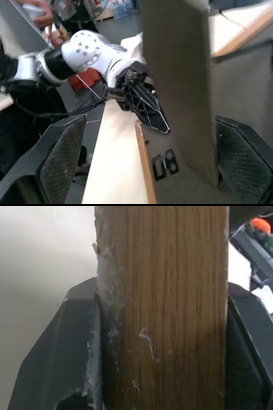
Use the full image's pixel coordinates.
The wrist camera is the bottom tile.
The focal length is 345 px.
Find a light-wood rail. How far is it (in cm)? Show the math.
Pixel: (161, 269)
Edges: (97, 261), (227, 261)
Span in pixels = 227 - 97 = 130 px
Real span ≈ 2.6 cm
Depth = focal length × real span / span in pixels = 345 × 2.6 / 130 = 6.9 cm
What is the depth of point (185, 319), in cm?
6.7
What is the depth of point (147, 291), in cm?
6.7
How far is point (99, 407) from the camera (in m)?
0.065
